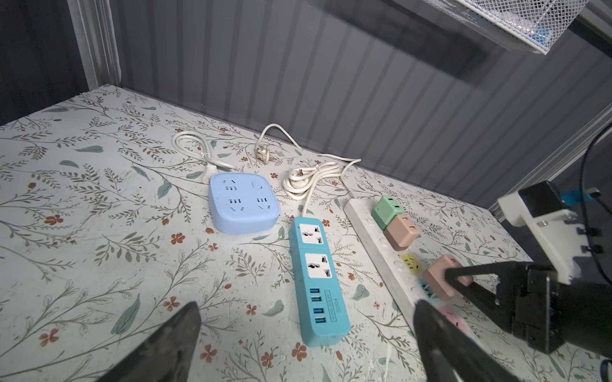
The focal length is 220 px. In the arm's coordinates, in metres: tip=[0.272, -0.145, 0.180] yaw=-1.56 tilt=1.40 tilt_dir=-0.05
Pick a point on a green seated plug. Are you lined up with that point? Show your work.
Green seated plug: pixel (387, 210)
Spot straight below the gripper: below the picture
Offset right in the picture ≈ 0.191 m
Offset up in the picture ≈ 0.236 m
Picture right, in the arm's axes = (cos(yaw), sin(yaw)) = (cos(-1.56), sin(-1.56)) = (0.011, -1.000)
Picture up, in the arm's axes = (-sin(yaw), cos(yaw)) = (1.000, 0.011)
Move = offset right × picture right + offset up × picture up = 0.191 × (0.011, -1.000) + 0.236 × (1.000, 0.011) = (0.238, -0.188) m
New position = tip + move = (0.272, -0.145) + (0.238, -0.188) = (0.510, -0.333) m
Length of the move = √(0.238² + (-0.188)²) = 0.303 m
Lined up (within 0.02 m)? 0.303 ≥ 0.02, so no
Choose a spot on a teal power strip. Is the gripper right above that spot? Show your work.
Teal power strip: pixel (321, 308)
Spot straight below the gripper: below the picture
Offset right in the picture ≈ 0.071 m
Offset up in the picture ≈ 0.077 m
Picture right, in the arm's axes = (cos(yaw), sin(yaw)) = (cos(-1.56), sin(-1.56)) = (0.011, -1.000)
Picture up, in the arm's axes = (-sin(yaw), cos(yaw)) = (1.000, 0.011)
Move = offset right × picture right + offset up × picture up = 0.071 × (0.011, -1.000) + 0.077 × (1.000, 0.011) = (0.078, -0.070) m
New position = tip + move = (0.272, -0.145) + (0.078, -0.070) = (0.350, -0.215) m
Length of the move = √(0.078² + (-0.070)²) = 0.105 m
Lined up (within 0.02 m)? 0.105 ≥ 0.02, so no
